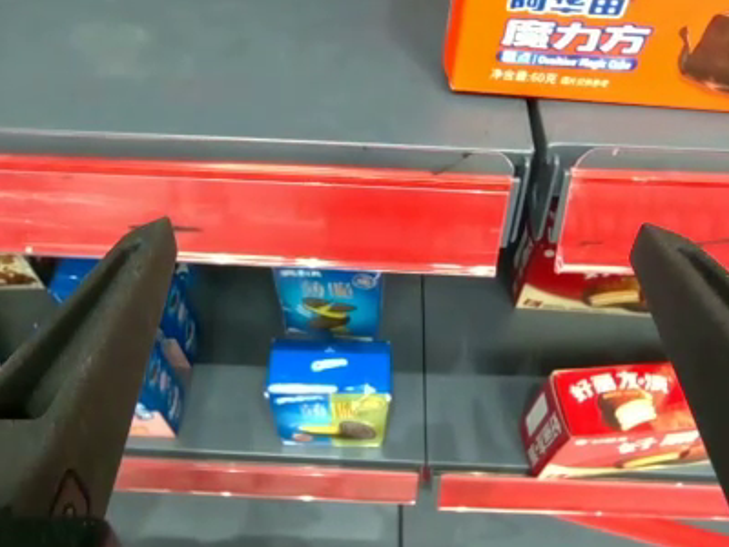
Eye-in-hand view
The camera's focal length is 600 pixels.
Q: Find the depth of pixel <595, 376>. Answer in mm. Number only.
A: 492
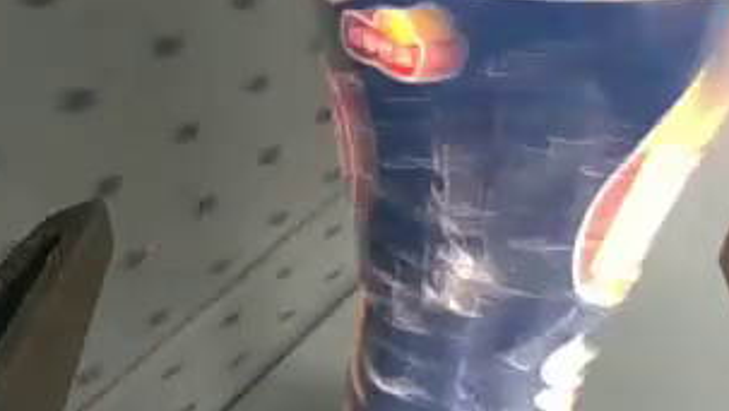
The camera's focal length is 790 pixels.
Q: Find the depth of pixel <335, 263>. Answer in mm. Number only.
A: 288
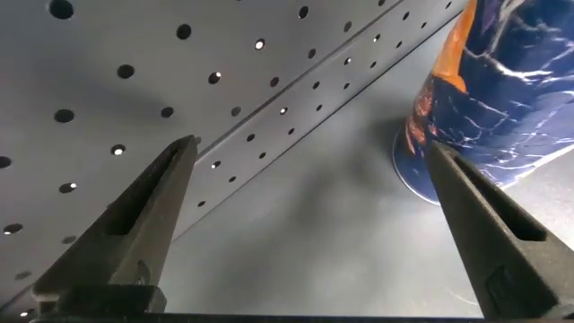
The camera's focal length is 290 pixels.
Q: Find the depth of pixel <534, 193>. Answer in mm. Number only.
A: 172
